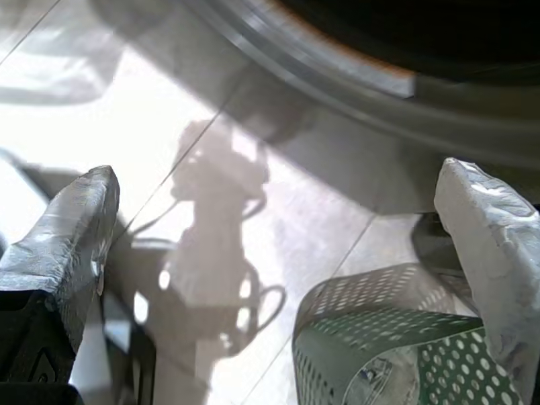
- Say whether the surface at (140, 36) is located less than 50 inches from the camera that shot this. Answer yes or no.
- Yes.
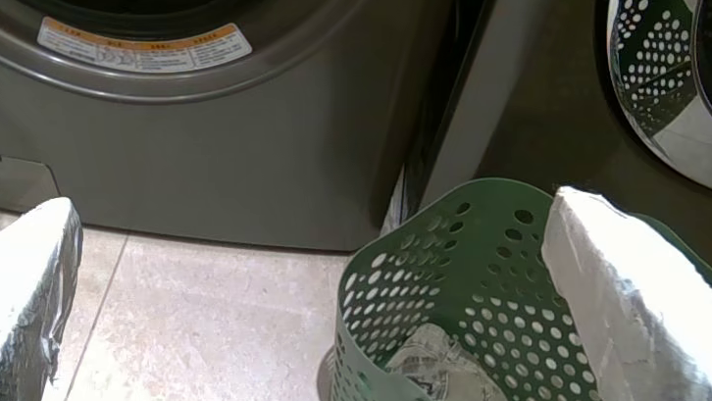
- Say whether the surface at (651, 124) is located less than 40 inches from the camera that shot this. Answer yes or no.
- Yes.
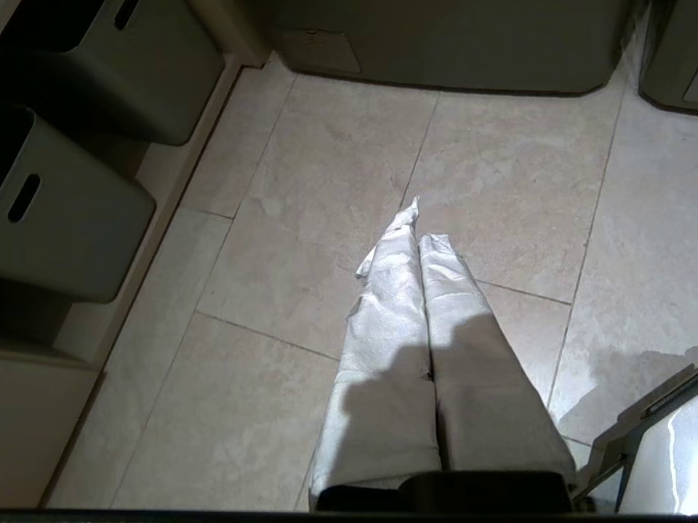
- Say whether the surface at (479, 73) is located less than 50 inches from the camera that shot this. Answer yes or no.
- Yes.
